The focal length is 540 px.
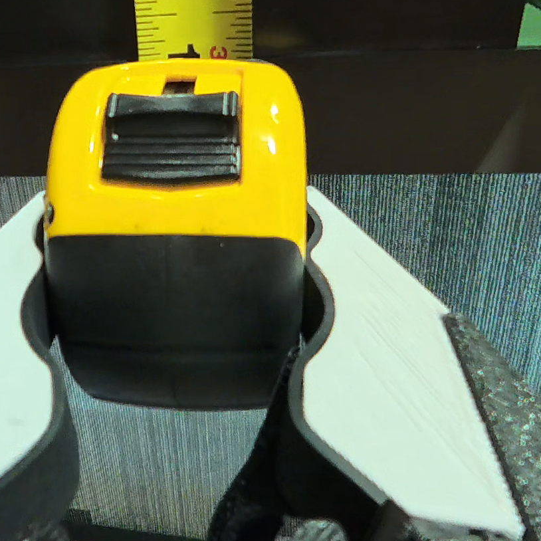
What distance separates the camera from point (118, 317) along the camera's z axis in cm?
9.2

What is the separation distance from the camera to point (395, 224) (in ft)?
3.06

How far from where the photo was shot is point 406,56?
19.0 cm

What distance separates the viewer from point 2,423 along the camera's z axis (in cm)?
6.8

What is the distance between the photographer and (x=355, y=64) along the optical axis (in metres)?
0.19

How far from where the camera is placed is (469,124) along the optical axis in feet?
0.66

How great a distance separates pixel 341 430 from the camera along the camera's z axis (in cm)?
7.5
